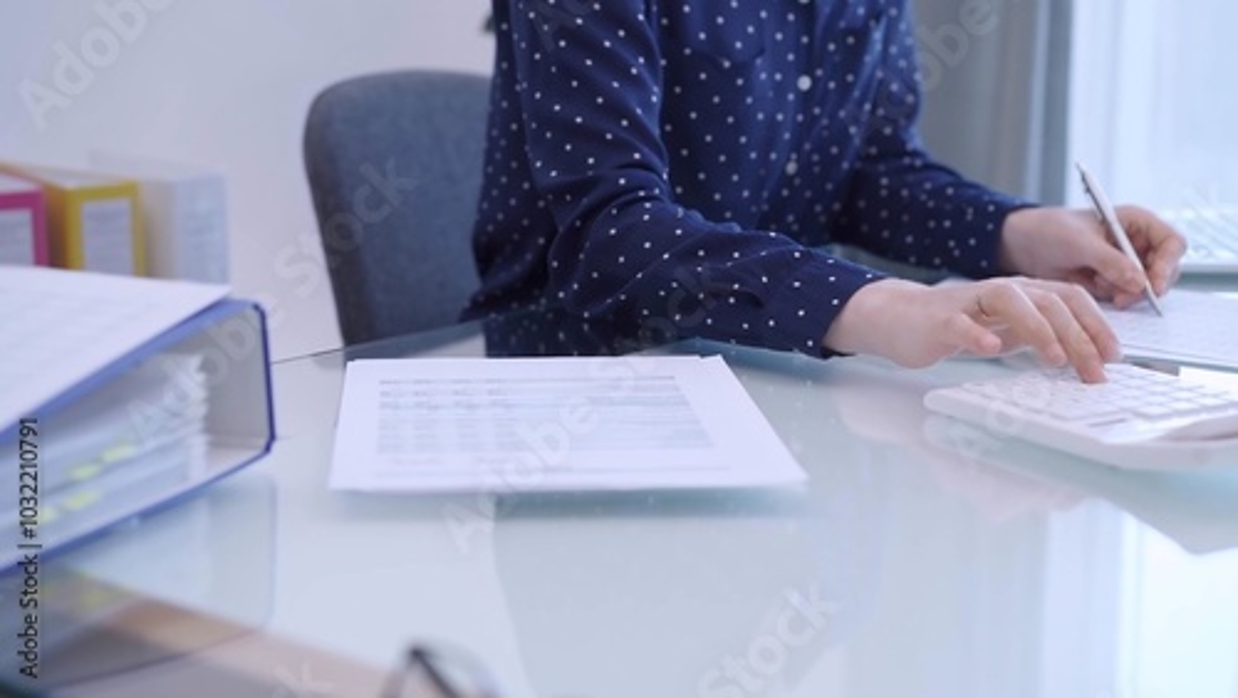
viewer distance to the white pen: 1466 millimeters.
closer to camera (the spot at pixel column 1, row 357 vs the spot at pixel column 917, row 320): The spot at pixel column 1, row 357.
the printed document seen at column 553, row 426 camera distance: 1124 millimeters.
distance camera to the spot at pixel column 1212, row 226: 1914 millimeters.
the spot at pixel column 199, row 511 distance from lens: 1060 millimeters.
